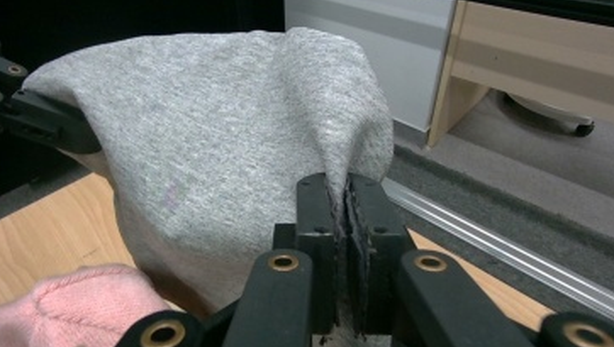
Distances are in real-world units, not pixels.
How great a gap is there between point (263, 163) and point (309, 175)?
0.021m

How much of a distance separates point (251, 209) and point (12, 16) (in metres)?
1.334

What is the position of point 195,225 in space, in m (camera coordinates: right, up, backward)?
(-0.040, -0.019, -0.132)

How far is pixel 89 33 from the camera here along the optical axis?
122.7 cm

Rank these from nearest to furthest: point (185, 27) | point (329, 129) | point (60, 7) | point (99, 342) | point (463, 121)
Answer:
point (329, 129) → point (99, 342) → point (60, 7) → point (185, 27) → point (463, 121)

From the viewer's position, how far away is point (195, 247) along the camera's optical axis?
138 mm

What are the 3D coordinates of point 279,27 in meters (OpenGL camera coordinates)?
(-0.121, 0.630, -1.602)

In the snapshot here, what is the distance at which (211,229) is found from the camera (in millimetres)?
130

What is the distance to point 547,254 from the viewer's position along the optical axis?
1.095m

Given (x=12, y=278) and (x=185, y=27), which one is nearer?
(x=12, y=278)

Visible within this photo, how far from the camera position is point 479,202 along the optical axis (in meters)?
1.269

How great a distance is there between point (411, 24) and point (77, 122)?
50.88 inches

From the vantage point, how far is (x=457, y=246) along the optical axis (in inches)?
44.87

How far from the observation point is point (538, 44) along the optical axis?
3.556ft

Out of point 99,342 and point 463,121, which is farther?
point 463,121

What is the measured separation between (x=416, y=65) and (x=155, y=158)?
52.76 inches

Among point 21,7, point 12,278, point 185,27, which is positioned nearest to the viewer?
point 12,278

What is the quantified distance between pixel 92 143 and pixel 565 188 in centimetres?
150.5

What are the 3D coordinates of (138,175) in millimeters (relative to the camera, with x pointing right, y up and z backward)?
(-70, -1, -152)

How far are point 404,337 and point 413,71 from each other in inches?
55.70

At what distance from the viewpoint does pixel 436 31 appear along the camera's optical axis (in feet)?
4.056

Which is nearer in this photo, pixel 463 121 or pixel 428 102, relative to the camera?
pixel 428 102

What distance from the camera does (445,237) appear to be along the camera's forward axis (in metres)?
1.168
